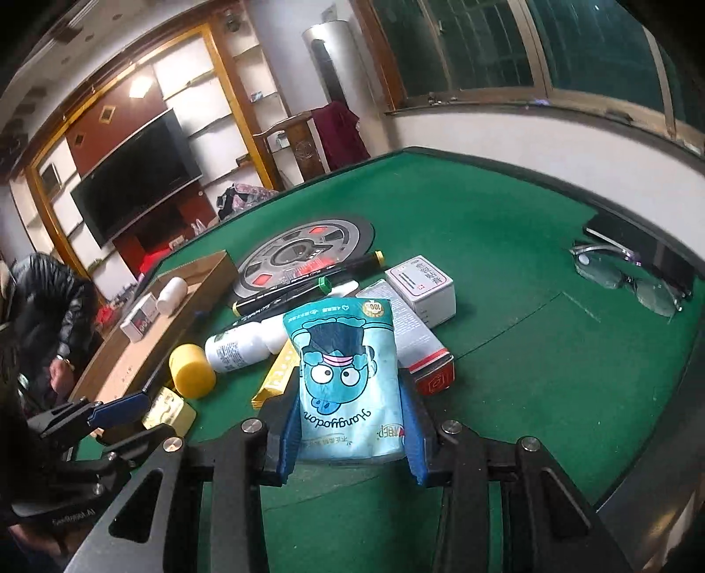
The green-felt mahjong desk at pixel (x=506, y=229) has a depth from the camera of 25.9 cm.
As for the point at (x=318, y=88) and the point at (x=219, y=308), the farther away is the point at (x=318, y=88).
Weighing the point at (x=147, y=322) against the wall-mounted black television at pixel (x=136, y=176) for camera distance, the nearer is the point at (x=147, y=322).
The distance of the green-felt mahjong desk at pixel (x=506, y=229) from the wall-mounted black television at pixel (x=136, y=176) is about 248.3 cm.
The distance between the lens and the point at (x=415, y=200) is 39.0 cm.
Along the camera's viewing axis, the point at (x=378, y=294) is 19.9 cm out.
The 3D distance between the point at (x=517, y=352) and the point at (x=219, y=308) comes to 33.0 cm.
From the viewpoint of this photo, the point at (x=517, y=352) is 15.1 cm away.
